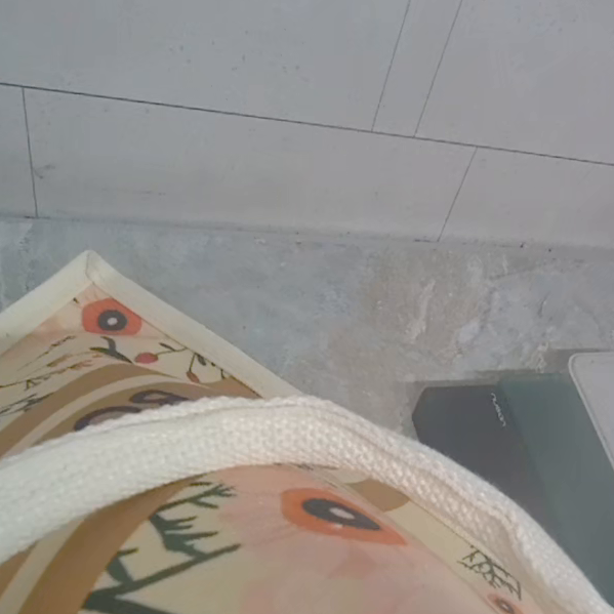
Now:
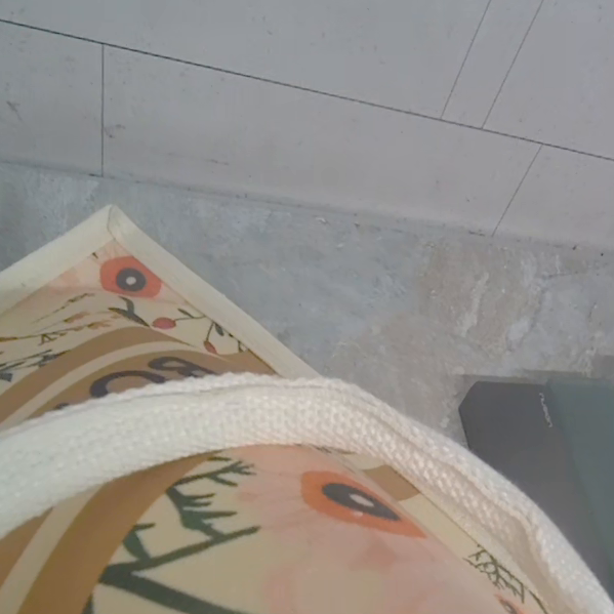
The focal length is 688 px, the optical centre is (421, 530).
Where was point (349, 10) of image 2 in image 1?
[266, 32]
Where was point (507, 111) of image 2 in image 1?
[438, 117]
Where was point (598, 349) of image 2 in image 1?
[550, 344]
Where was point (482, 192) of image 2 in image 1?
[422, 199]
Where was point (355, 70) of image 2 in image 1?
[279, 90]
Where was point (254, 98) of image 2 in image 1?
[181, 127]
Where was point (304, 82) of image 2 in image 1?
[230, 107]
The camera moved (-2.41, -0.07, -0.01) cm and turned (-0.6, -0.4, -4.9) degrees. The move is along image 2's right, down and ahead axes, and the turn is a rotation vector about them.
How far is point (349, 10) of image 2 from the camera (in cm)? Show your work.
Match in image 1: (266, 32)
Lens distortion: small, but non-square pixels can throw off triangulation
Depth by eye ≈ 42.9 cm
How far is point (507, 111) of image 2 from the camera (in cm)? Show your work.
Match in image 1: (438, 117)
Lens distortion: small, but non-square pixels can throw off triangulation
Depth by eye ≈ 51.7 cm
